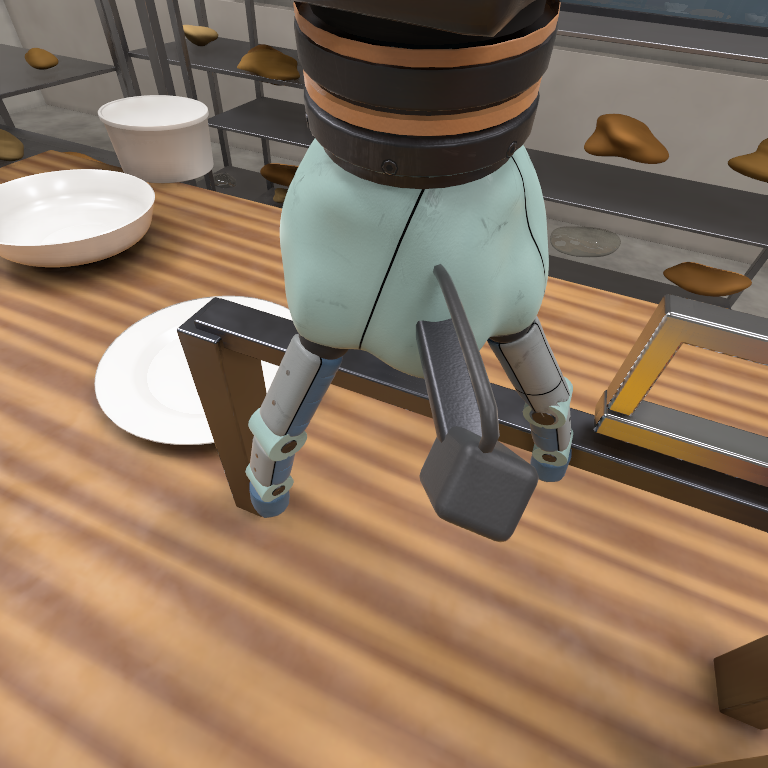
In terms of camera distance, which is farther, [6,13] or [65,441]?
[6,13]

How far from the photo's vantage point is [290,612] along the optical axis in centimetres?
37.3

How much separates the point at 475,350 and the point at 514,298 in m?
0.054

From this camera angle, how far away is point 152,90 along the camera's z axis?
3315 millimetres

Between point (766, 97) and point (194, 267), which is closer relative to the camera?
point (194, 267)

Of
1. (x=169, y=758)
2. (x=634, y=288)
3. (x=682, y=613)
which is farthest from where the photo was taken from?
(x=634, y=288)

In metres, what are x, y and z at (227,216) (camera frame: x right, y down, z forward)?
(-0.292, -0.313, 0.842)

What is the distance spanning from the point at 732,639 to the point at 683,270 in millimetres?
1420

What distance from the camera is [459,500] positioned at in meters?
0.091

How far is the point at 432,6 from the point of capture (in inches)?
2.84

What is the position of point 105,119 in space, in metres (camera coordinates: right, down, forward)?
(-0.523, -0.497, 0.846)

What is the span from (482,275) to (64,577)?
43.8 centimetres

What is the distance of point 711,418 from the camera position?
55.9 cm

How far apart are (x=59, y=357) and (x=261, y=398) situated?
0.375 meters

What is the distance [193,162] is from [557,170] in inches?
44.67

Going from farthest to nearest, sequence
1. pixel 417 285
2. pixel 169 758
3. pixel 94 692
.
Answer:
pixel 94 692
pixel 169 758
pixel 417 285

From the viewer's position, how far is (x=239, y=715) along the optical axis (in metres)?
0.324

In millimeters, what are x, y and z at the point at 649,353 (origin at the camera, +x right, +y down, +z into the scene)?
(109, -13, 185)

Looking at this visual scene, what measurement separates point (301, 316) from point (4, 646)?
399 millimetres

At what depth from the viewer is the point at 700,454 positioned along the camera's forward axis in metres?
0.206

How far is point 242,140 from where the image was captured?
3310 mm

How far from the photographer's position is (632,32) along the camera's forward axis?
1.118 meters

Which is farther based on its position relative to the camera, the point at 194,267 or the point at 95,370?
the point at 194,267
